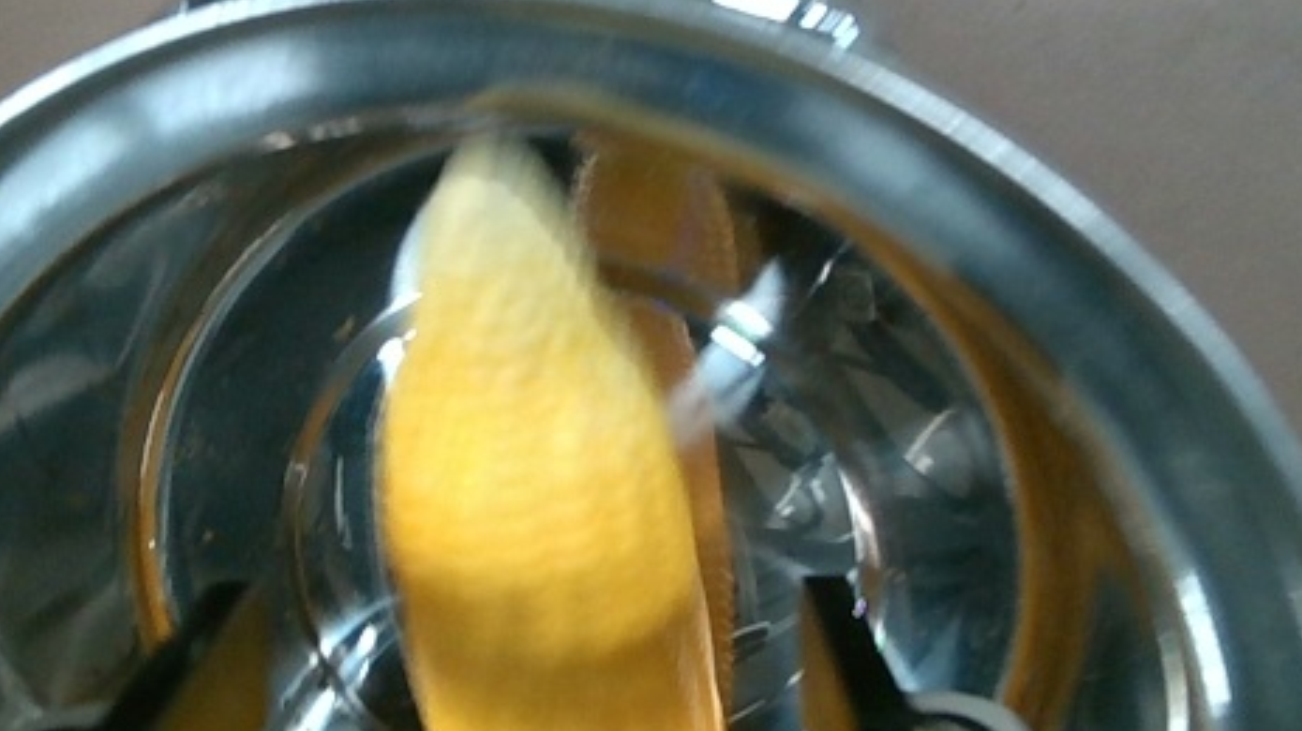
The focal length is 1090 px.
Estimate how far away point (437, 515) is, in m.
0.173
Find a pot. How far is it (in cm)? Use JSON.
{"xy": [66, 139], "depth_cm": 14.6}
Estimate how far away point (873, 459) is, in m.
0.195
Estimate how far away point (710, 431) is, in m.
0.197
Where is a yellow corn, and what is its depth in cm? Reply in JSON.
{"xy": [544, 518], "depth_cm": 16.9}
